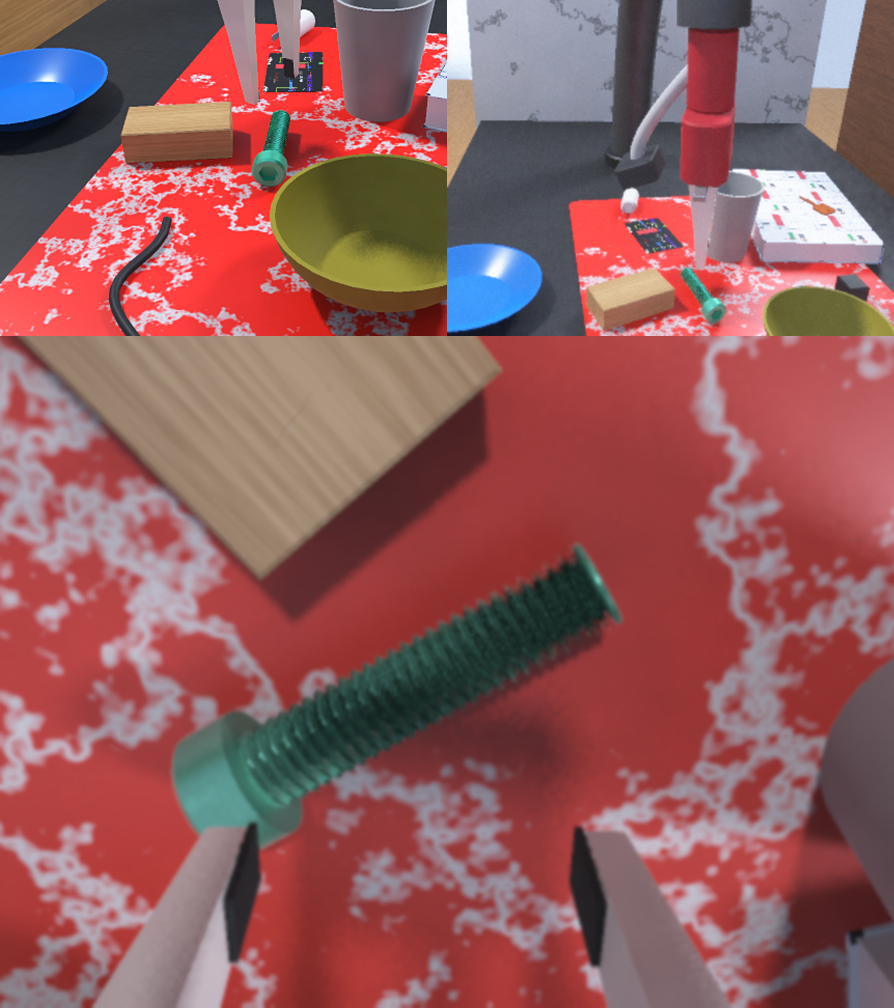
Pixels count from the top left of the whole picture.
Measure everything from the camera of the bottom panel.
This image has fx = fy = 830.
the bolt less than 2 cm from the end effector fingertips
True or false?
false
